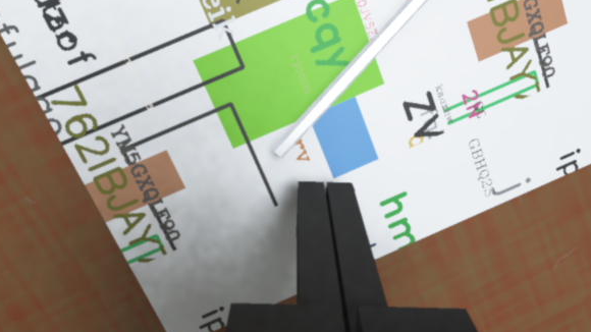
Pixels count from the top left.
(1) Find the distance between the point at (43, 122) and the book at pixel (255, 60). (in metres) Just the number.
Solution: 0.07
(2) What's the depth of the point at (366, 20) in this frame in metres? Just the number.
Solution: 0.11
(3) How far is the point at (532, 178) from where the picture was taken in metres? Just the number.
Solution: 0.13
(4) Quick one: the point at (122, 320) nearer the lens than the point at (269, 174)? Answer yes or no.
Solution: no
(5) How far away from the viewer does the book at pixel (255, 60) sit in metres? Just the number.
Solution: 0.11
